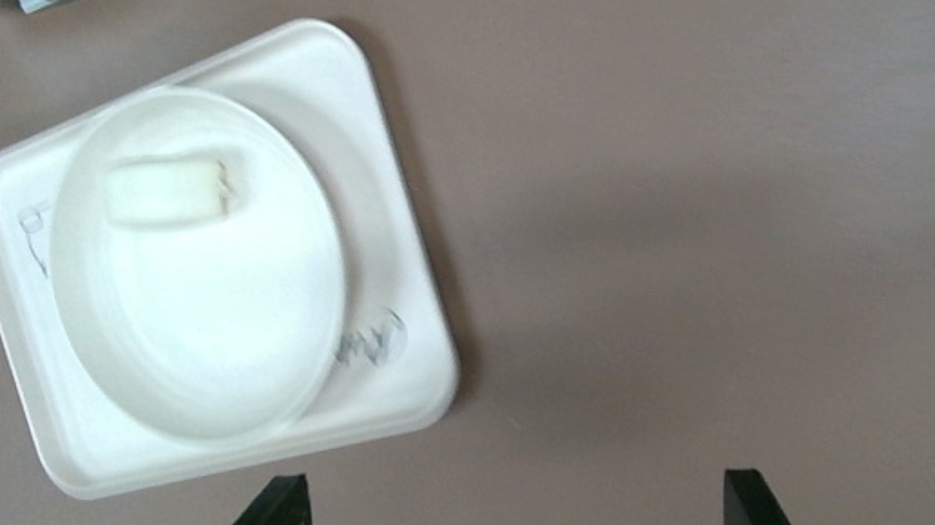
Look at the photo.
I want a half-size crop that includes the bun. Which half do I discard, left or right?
Right.
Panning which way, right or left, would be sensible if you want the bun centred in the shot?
Left.
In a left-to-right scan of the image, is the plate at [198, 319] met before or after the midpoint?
Before.
